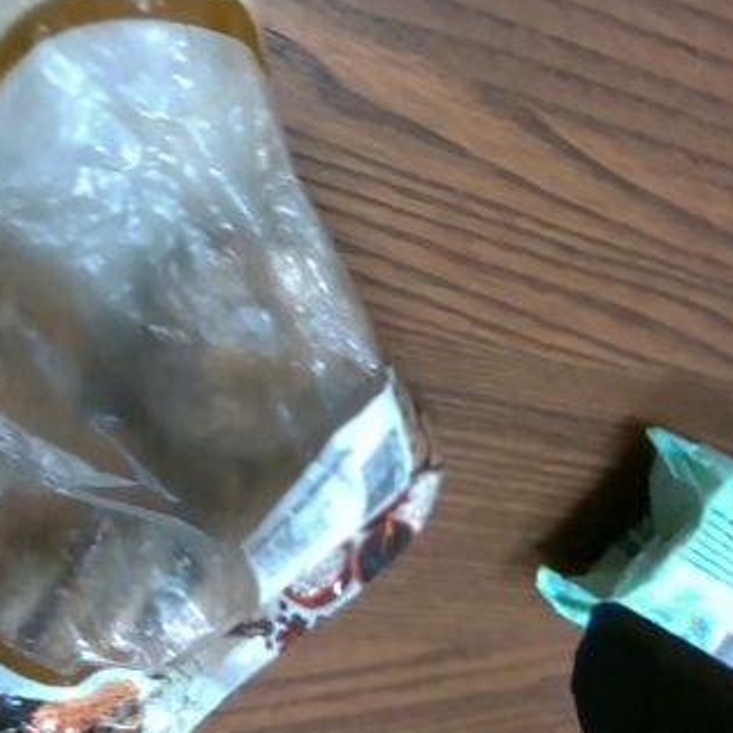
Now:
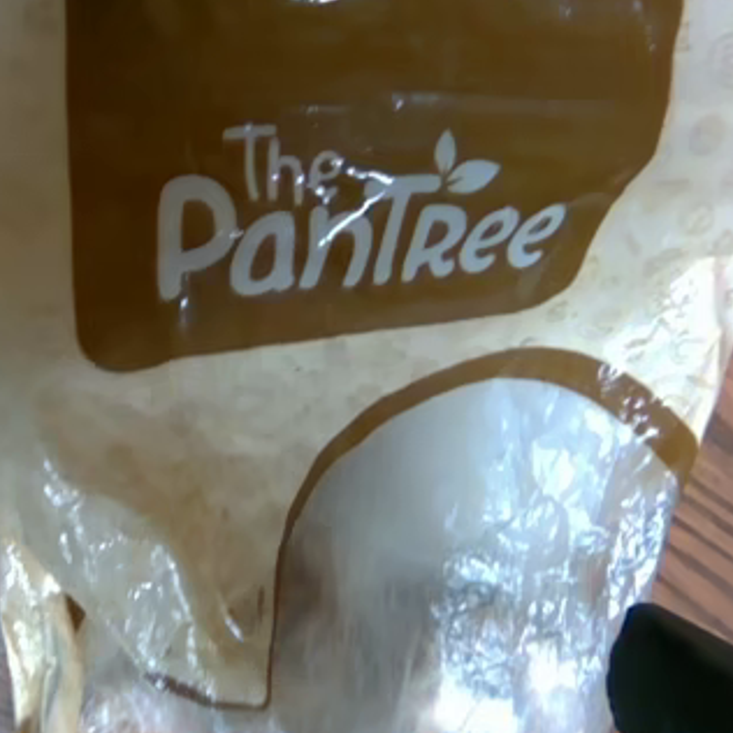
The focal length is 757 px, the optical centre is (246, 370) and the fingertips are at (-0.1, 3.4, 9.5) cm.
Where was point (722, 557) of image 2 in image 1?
[415, 220]
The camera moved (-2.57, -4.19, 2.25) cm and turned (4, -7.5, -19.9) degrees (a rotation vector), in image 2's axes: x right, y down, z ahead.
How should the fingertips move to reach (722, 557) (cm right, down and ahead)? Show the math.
Same point in image 1: (415, 220)
Lens distortion: small
With the camera's turn undone = (415, 220) rotated by (-4, 7.5, 19.9) degrees = (553, 354)
Parallax in y = 354 - 557 = -203 px
Pixels from centre = 354 - 370 = -16 px
Depth = (focal length * move down - pixels from centre * move ahead) / parallax = (757 * (-4.19) - (-16) * 2.25) / (-203) = (-3171.83 - (-36)) / (-203) = -3135.83 / (-203) = 15.4 cm
Right of the camera: about 9.8 cm
Down from the camera: about 3.9 cm
Offset = (right, down, depth) - fingertips = (9.8, 3.9, 15.4) - (-0.1, 3.4, 9.5) = (9.9, 0.5, 5.9) cm
Between the fingers? no
